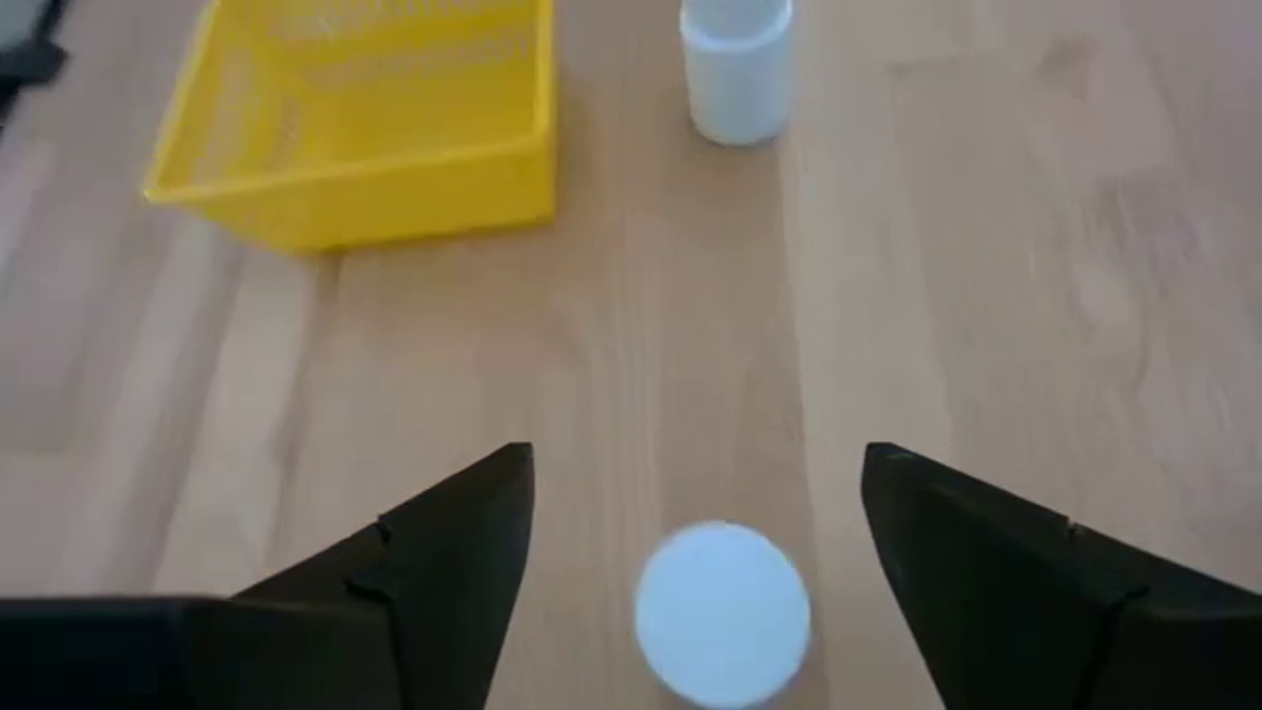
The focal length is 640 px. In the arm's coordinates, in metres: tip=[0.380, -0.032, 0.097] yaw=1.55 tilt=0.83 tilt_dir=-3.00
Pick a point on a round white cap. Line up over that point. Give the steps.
Round white cap: at (720, 594)
Spot straight below the gripper: (709, 510)
Offset right in the image ≈ 0.001 m
Offset up in the image ≈ -0.017 m
Image right, in the arm's axes = (cos(yaw), sin(yaw)) = (cos(1.55), sin(1.55)) = (0.021, 1.000)
Image up, in the arm's axes = (-sin(yaw), cos(yaw)) = (-1.000, 0.021)
Move = offset right × image right + offset up × image up = 0.001 × (0.021, 1.000) + (-0.017) × (-1.000, 0.021) = (0.017, 0.001) m
New position = tip + move = (0.380, -0.032) + (0.017, 0.001) = (0.397, -0.031) m
Distance to move = √(0.017² + 0.001²) = 0.017 m
Lined up already (within 0.02 m)? 0.017 < 0.02, so yes
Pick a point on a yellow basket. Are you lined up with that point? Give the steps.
Yellow basket: at (361, 129)
Spot straight below the gripper: (709, 510)
Offset right in the image ≈ -0.160 m
Offset up in the image ≈ 0.200 m
Image right, in the arm's axes = (cos(yaw), sin(yaw)) = (cos(1.55), sin(1.55)) = (0.021, 1.000)
Image up, in the arm's axes = (-sin(yaw), cos(yaw)) = (-1.000, 0.021)
Move = offset right × image right + offset up × image up = -0.160 × (0.021, 1.000) + 0.200 × (-1.000, 0.021) = (-0.203, -0.156) m
New position = tip + move = (0.380, -0.032) + (-0.203, -0.156) = (0.177, -0.188) m
Distance to move = √((-0.203)² + (-0.156)²) = 0.256 m
Lined up (within 0.02 m)? 0.256 ≥ 0.02, so no
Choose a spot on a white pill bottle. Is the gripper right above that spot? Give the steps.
White pill bottle: at (738, 30)
Spot straight below the gripper: (709, 510)
Offset right in the image ≈ 0.017 m
Offset up in the image ≈ 0.162 m
Image right, in the arm's axes = (cos(yaw), sin(yaw)) = (cos(1.55), sin(1.55)) = (0.021, 1.000)
Image up, in the arm's axes = (-sin(yaw), cos(yaw)) = (-1.000, 0.021)
Move = offset right × image right + offset up × image up = 0.017 × (0.021, 1.000) + 0.162 × (-1.000, 0.021) = (-0.162, 0.020) m
New position = tip + move = (0.380, -0.032) + (-0.162, 0.020) = (0.218, -0.012) m
Distance to move = √((-0.162)² + 0.020²) = 0.163 m
Lined up (within 0.02 m)? 0.163 ≥ 0.02, so no
